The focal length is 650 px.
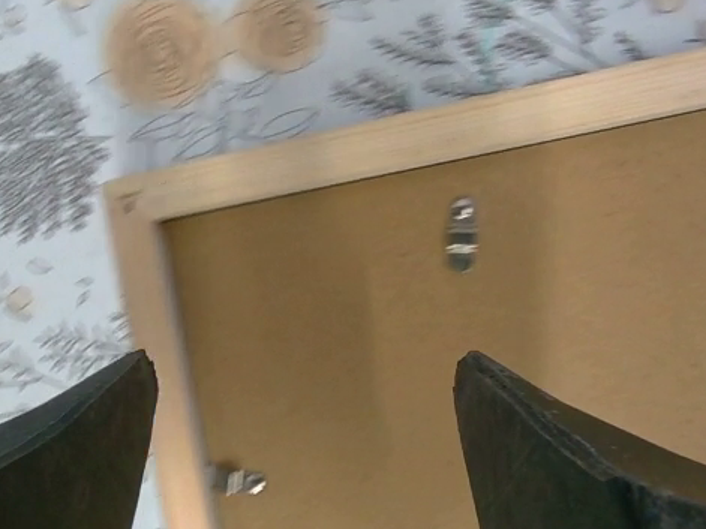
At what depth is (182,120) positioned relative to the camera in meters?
0.218

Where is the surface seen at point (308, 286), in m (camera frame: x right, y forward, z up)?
(-0.015, 0.207, -0.007)

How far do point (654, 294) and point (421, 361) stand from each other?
0.072 metres

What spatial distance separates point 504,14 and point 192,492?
7.10 inches

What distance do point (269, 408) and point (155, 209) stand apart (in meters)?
0.073

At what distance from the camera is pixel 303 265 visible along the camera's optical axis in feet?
0.678

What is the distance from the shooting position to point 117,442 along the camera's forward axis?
0.388 feet

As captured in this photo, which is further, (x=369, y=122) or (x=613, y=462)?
(x=369, y=122)

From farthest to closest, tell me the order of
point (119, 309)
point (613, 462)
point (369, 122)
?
point (119, 309), point (369, 122), point (613, 462)

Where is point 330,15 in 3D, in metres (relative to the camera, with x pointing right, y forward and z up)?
(-0.008, 0.214, 0.081)

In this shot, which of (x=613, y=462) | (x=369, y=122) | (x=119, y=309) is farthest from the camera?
(x=119, y=309)

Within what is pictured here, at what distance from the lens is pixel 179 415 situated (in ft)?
0.656

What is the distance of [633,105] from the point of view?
191 mm

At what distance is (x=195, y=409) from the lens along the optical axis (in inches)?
8.15

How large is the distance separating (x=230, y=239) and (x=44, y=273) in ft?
0.235

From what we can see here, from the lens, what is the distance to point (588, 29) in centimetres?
20.8

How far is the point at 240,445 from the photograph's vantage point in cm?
20.8

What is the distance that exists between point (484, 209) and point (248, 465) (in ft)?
0.365

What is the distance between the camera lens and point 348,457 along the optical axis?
206 millimetres

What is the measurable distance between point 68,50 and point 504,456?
7.75 inches

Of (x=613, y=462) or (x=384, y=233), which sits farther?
(x=384, y=233)

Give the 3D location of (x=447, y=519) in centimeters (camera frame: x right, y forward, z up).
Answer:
(3.0, 20.5, -8.1)

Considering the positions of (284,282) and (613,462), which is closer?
(613,462)
